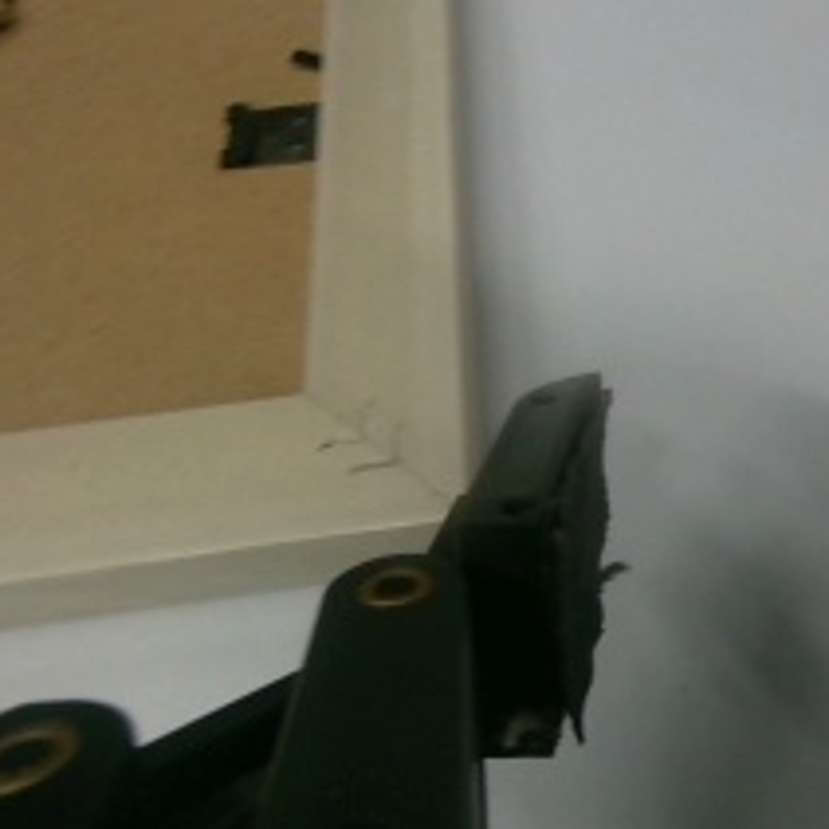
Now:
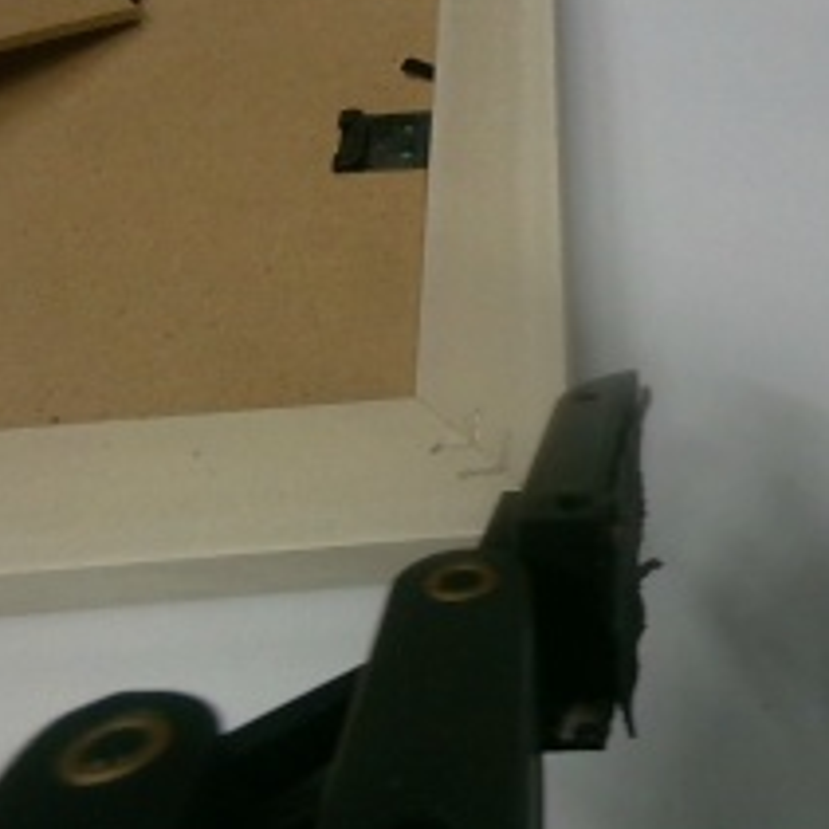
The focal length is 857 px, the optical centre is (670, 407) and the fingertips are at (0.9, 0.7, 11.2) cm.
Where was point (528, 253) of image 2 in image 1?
[421, 243]
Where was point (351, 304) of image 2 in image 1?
[248, 304]
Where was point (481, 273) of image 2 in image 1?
[381, 267]
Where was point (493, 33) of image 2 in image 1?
[383, 20]
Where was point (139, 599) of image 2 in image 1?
[28, 615]
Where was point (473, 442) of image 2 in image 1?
[365, 436]
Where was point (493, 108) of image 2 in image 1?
[384, 96]
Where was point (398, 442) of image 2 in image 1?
[288, 440]
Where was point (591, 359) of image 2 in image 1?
[492, 350]
